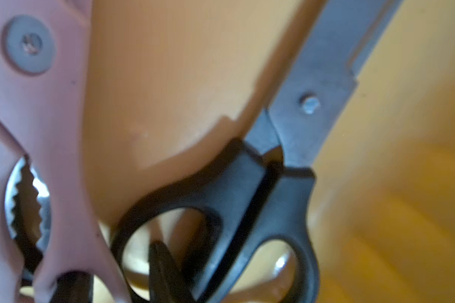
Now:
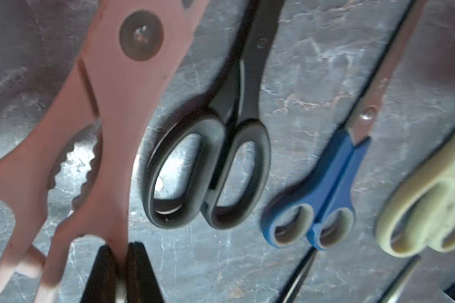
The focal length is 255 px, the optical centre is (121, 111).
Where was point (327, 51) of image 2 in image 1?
out of view
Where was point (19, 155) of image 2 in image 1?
moved
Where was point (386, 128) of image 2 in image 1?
out of view
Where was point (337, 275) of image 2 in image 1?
out of view
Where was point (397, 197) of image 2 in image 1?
out of view
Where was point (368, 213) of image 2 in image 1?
out of view
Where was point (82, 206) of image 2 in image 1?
moved
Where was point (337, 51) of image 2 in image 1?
out of view
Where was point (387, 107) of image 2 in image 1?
out of view
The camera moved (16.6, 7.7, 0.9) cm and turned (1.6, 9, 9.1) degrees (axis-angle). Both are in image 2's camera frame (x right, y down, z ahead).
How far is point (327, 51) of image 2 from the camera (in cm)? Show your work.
Same point in image 1: out of view, so can't triangulate
Estimated depth ≈ 13.1 cm
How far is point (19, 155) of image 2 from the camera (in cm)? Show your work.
Same point in image 1: it moved, so can't triangulate
Estimated depth ≈ 8.0 cm
